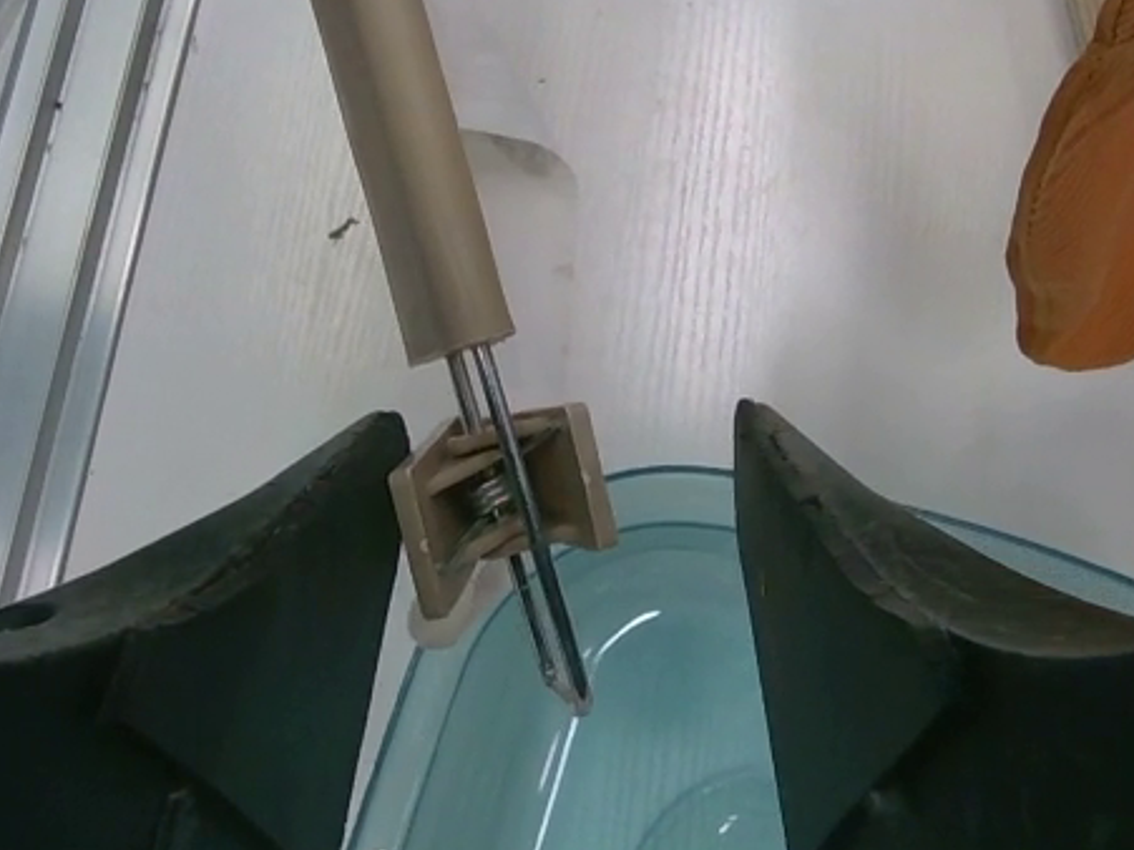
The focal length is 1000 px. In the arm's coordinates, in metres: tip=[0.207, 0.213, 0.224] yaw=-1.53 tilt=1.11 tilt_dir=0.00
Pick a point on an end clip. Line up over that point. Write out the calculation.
End clip: pixel (506, 496)
Going straight down, the gripper lands at: (568, 430)
Offset right in the image ≈ -0.008 m
Offset up in the image ≈ -0.011 m
Image right, in the arm's axes = (cos(yaw), sin(yaw)) = (cos(-1.53), sin(-1.53)) = (0.041, -0.999)
Image up, in the arm's axes = (-sin(yaw), cos(yaw)) = (0.999, 0.041)
Move = offset right * image right + offset up * image up = -0.008 * (0.041, -0.999) + (-0.011) * (0.999, 0.041) = (-0.011, 0.008) m
New position = tip + move = (0.207, 0.213) + (-0.011, 0.008) = (0.196, 0.221) m
Length of the move = sqrt((-0.011)^2 + 0.008^2) = 0.014 m
Lined up before moving (within 0.02 m)? 0.014 < 0.02, so yes
